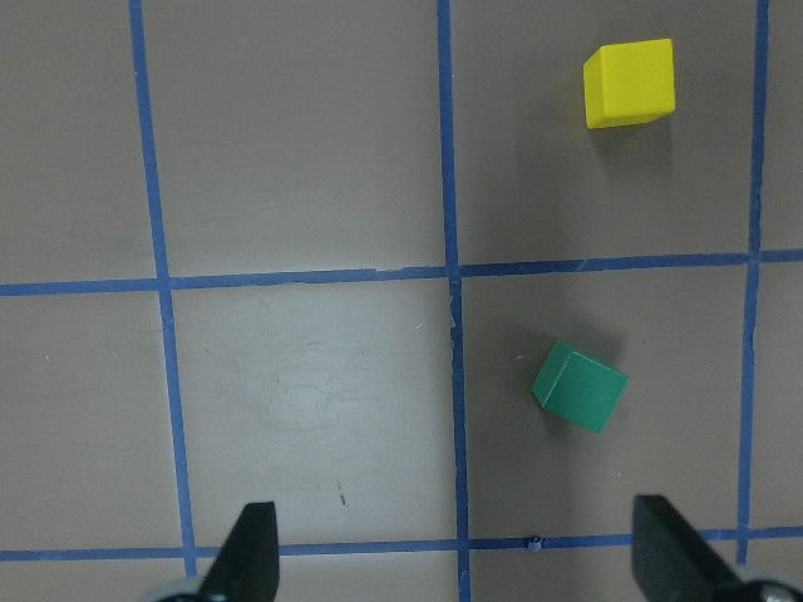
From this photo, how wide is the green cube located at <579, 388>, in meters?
0.060

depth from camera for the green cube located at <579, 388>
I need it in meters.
0.437

